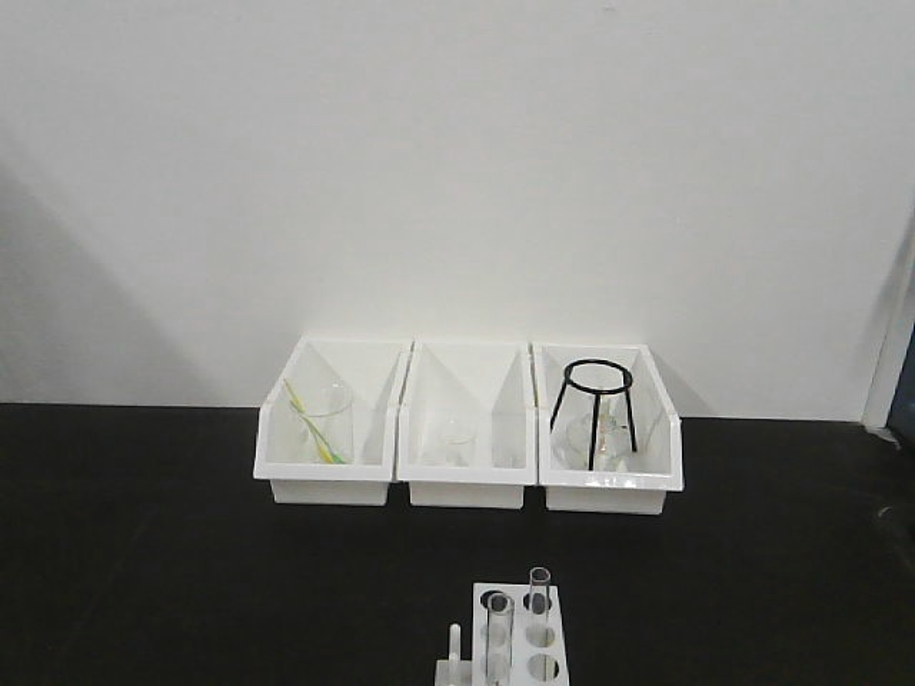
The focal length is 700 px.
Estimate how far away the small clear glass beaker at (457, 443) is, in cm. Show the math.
True size ~ 5.0 cm
Endpoints: (438, 443), (476, 443)
Size in pixels = 476 - 438 = 38 px
Distance = focal length * true size / size in pixels = 700 * 5.0 / 38 = 92.1 cm
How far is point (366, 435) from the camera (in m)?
0.94
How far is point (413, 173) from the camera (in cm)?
87.1
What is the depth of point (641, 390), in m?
0.91
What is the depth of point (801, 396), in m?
0.97
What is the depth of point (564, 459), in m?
0.90
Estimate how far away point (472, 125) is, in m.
0.84
